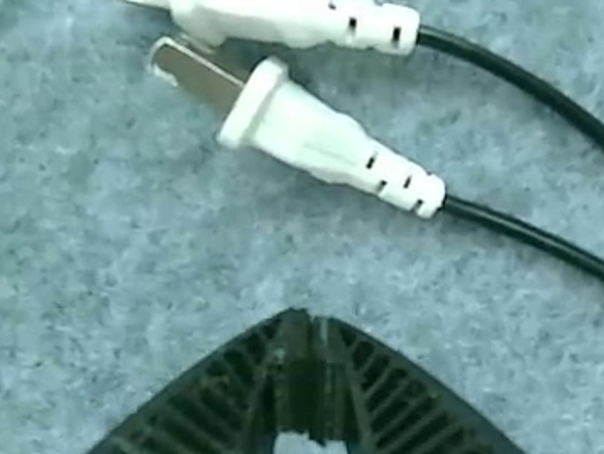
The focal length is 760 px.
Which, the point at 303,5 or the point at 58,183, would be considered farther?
the point at 58,183

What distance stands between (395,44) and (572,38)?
0.103 ft

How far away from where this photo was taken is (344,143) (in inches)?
4.91

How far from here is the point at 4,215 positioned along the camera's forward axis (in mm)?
150

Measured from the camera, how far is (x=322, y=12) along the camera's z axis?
121 mm

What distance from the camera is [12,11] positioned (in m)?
0.144

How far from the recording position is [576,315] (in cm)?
13.3

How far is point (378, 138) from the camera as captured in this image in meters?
0.135

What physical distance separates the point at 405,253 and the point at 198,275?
39 millimetres

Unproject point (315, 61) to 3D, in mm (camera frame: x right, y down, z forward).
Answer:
(2, -29, 135)

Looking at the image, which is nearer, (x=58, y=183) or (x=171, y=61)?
(x=171, y=61)

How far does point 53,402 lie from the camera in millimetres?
153

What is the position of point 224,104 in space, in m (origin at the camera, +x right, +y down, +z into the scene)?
(-0.012, -0.019, 0.120)

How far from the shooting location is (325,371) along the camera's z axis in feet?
0.379

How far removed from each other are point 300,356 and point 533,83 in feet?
0.195

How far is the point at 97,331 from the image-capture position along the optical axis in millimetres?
149

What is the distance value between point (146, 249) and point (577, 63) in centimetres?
8.5

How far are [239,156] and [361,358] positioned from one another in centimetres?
4.5

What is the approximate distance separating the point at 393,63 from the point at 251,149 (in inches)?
1.18

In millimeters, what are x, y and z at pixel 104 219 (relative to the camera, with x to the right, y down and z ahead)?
(-37, -2, 146)
